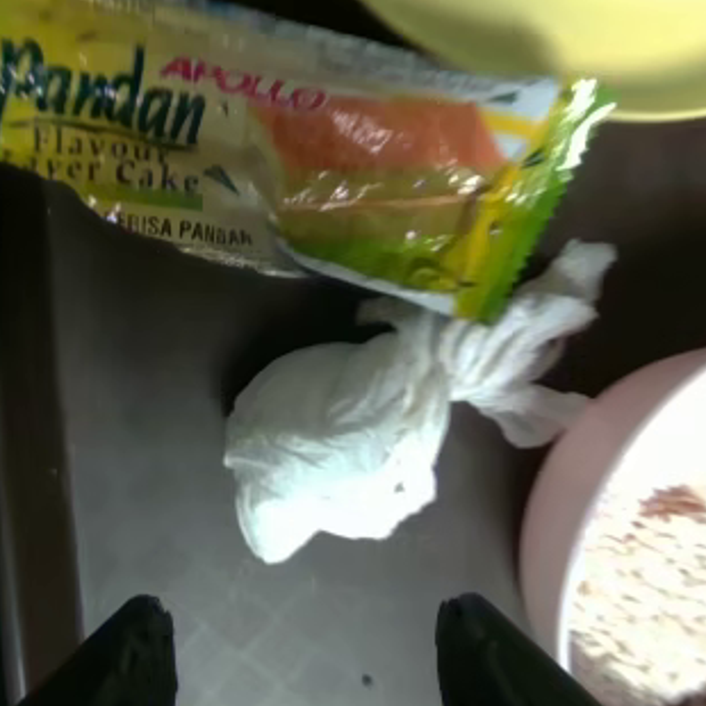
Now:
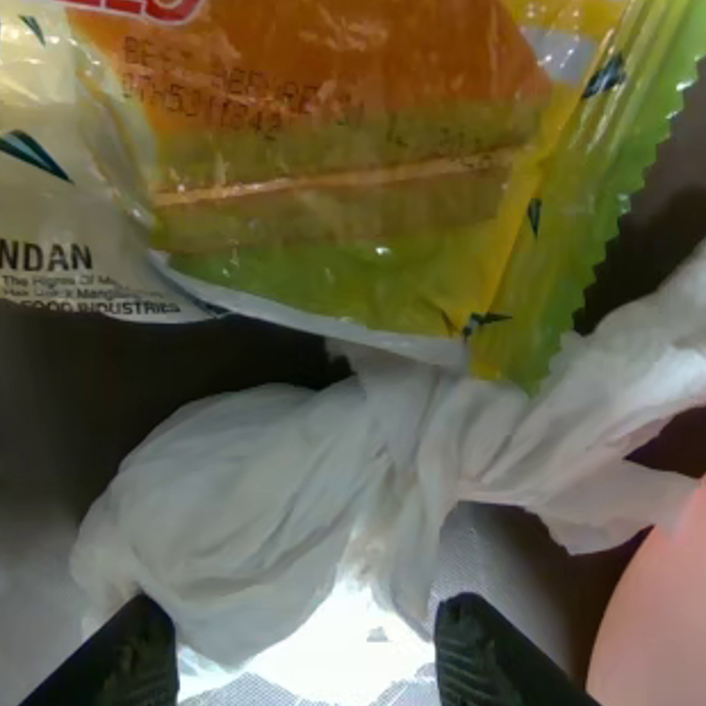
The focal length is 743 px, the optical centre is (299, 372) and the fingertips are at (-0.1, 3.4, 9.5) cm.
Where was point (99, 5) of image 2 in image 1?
[266, 101]
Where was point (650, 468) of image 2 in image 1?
[557, 391]
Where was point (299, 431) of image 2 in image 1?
[368, 351]
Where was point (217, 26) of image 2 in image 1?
[328, 117]
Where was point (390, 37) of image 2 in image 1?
[421, 131]
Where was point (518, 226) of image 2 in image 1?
[483, 235]
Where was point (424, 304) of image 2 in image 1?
[430, 274]
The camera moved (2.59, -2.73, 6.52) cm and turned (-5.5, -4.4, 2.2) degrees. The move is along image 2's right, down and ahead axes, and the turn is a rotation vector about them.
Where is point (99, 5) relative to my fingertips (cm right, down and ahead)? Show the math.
Match in image 1: (266, 101)
Lens distortion: small
Without the rotation = (266, 101) rotated by (5.5, 4.4, -2.2) degrees = (311, 18)
Shift in x = 311 - 99 = 212 px
Pixels from centre = 311 - 299 = 12 px
Depth = (focal length × move right - pixels from centre × move ahead) / shift = (743 × 2.59 - 12 × 6.52) / 212 = (1924.37 - 78.24) / 212 = 1846.13 / 212 = 8.7 cm
Right of the camera = (x - centre x) × depth / focal length = (99 - 299) × 8.7 / 743 = -2.3 cm
Down from the camera = (y - centre y) × depth / focal length = (5 - 372) × 8.7 / 743 = -4.3 cm
From the fingertips = (right, down, depth) - fingertips = (-2.3, -4.3, 8.7) - (-0.1, 3.4, 9.5) = (-2.2, -7.7, -0.8) cm
Would the fingertips close on that exact spot? no
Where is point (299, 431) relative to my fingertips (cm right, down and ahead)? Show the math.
Match in image 1: (368, 351)
Lens distortion: small
Without the rotation = (368, 351) rotated by (5.5, 4.4, -2.2) degrees = (425, 275)
Shift in y = 275 - 431 = -156 px
Pixels from centre = 275 - 372 = -97 px
Depth = (focal length × move down - pixels from centre × move ahead) / shift = (743 × (-2.73) - (-97) × 6.52) / (-156) = (-2028.39 - (-632.44)) / (-156) = -1395.95 / (-156) = 8.9 cm
Right of the camera = (x - centre x) × depth / focal length = (299 - 299) × 8.9 / 743 = 0.0 cm
Down from the camera = (y - centre y) × depth / focal length = (431 - 372) × 8.9 / 743 = 0.7 cm
From the fingertips = (right, down, depth) - fingertips = (0.0, 0.7, 8.9) - (-0.1, 3.4, 9.5) = (0.1, -2.7, -0.6) cm
Would the fingertips close on that exact spot? no
